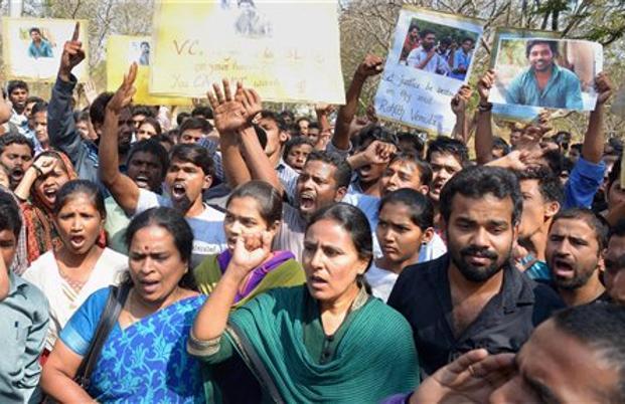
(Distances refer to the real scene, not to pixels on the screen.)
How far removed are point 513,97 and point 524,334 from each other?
359cm

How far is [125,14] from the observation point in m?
34.2

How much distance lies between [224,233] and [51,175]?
3.76ft

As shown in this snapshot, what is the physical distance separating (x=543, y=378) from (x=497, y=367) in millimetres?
406

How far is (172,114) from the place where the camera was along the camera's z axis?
41.9ft

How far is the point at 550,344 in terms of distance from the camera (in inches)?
60.3

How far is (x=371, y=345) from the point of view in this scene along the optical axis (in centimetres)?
274

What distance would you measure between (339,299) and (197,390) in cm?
59

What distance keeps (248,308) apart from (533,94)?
3616 millimetres

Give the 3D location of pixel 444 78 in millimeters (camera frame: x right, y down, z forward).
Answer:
(1011, -945, 6449)

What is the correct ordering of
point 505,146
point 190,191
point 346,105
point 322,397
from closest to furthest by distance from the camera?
point 322,397
point 190,191
point 346,105
point 505,146

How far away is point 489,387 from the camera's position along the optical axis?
77.5 inches

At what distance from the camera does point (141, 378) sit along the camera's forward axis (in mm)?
2863

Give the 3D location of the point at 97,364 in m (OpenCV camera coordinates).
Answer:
(-0.74, 0.56, 2.89)

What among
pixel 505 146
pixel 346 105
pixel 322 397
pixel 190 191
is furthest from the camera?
pixel 505 146

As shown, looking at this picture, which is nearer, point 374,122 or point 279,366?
point 279,366

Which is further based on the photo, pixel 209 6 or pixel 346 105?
pixel 346 105

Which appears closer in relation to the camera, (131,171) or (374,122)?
(131,171)

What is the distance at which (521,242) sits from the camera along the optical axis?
13.3 ft

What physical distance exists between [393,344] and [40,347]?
4.53 ft

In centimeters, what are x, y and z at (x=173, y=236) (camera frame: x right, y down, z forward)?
(-51, 13, 310)

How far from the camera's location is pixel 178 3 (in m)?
4.76

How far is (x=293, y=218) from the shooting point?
14.2 ft
